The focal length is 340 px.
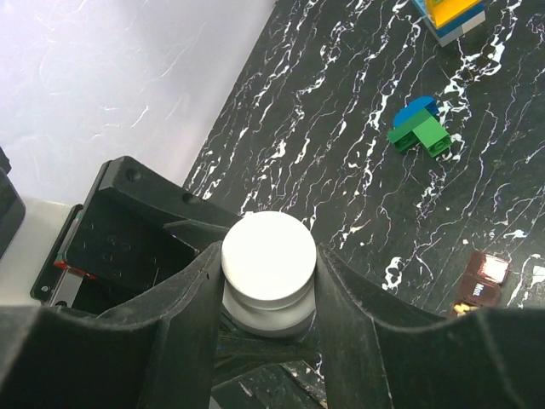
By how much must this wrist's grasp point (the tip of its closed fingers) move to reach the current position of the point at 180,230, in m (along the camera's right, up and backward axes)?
(-0.051, 0.007, -0.039)

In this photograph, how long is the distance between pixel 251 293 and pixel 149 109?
71.8 cm

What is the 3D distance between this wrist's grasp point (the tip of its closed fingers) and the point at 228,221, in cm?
4.6

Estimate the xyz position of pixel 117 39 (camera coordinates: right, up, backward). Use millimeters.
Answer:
(-307, 332, -652)

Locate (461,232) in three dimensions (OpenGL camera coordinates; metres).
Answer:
(0.241, -0.031, -0.425)

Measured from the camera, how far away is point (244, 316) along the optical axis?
143 mm

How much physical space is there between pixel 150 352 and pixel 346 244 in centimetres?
47.2

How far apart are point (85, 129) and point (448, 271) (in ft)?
2.277

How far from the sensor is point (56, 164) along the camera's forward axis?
2.155ft

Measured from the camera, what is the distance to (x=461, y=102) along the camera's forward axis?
473 mm

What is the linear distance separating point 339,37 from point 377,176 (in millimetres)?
320

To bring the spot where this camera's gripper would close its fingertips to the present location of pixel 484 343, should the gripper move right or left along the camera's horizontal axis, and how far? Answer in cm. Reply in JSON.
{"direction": "right", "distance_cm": 2.6}

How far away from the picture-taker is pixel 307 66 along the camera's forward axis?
2.226 feet

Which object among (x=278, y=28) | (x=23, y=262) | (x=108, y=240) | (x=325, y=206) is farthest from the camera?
(x=278, y=28)

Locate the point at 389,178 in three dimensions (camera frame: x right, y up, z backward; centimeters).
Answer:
(17.6, 4.4, -50.4)

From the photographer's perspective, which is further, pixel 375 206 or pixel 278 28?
pixel 278 28

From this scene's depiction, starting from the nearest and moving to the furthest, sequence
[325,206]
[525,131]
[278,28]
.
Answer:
[525,131] < [325,206] < [278,28]

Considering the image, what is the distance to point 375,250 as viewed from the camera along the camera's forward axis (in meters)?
0.485

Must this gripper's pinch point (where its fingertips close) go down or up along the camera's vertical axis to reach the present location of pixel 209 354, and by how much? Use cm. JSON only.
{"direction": "down", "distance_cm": 3.2}

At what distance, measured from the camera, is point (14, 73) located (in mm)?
567

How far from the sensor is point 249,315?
0.463 feet

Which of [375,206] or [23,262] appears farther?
[375,206]

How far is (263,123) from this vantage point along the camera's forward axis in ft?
2.312

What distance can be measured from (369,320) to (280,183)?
22.15 inches

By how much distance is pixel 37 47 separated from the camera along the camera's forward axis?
1.881ft

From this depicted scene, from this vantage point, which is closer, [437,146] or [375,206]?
[437,146]

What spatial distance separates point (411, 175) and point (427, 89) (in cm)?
14.2
